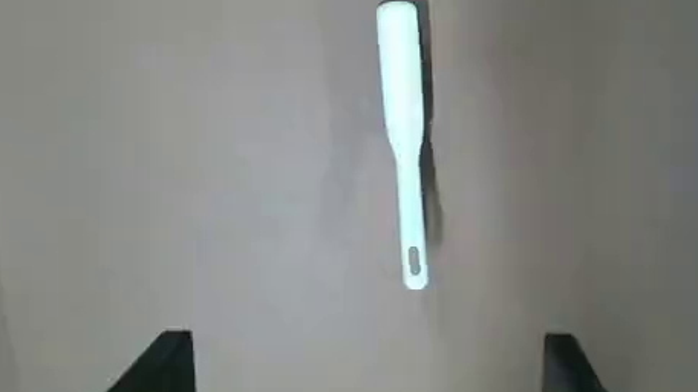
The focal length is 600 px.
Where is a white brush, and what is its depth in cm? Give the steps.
Position in the image: (398, 43)
Opposite edges: (396, 0), (418, 289)
Size in the image = √((418 - 396)² + (289 - 0)²) = 290 px
Actual size ≈ 27.6 cm
Distance = focal length · actual size / size in the image = 600 · 27.6 / 290 = 57.1 cm
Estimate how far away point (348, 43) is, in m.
0.615
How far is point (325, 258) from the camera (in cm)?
65.5
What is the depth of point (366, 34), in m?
0.613
